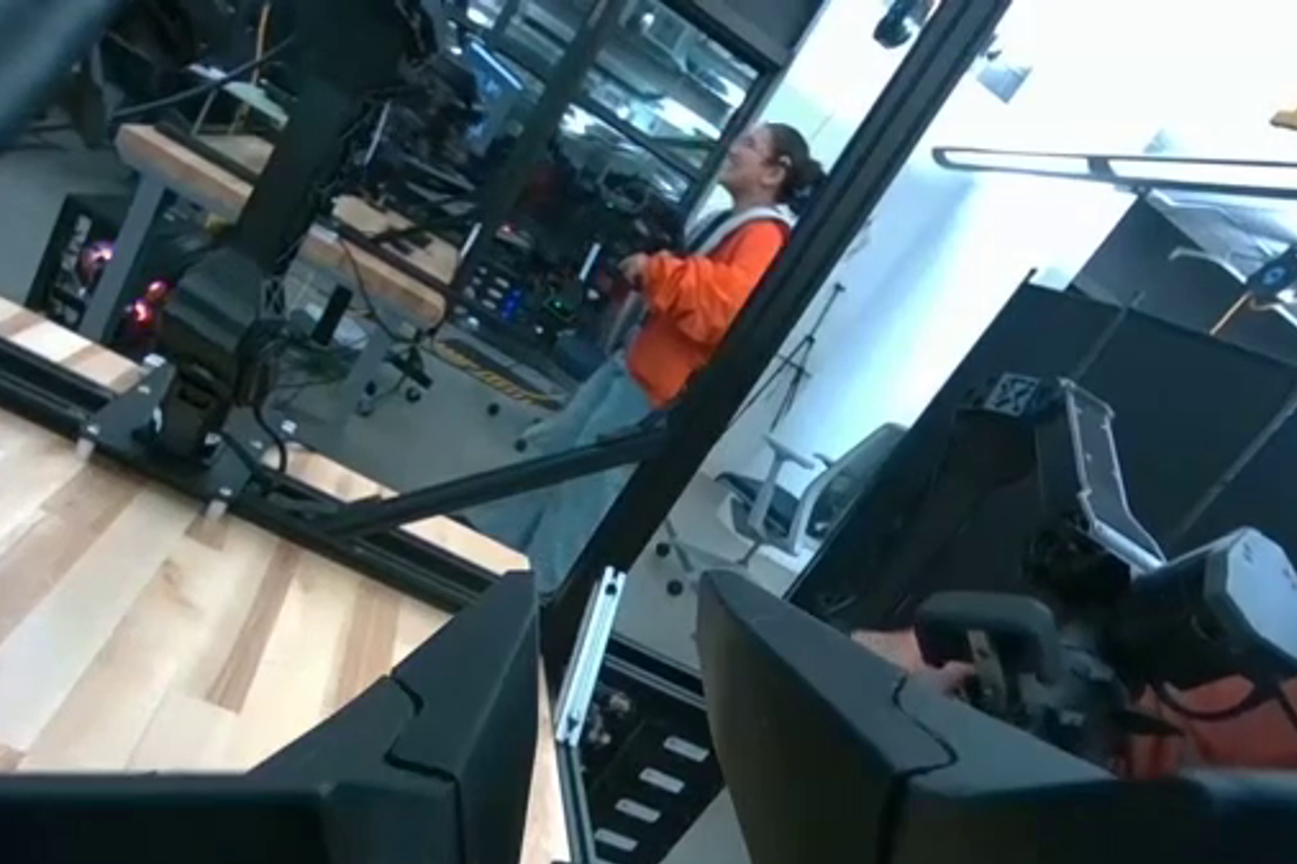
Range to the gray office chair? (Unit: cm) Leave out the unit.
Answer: 350.2
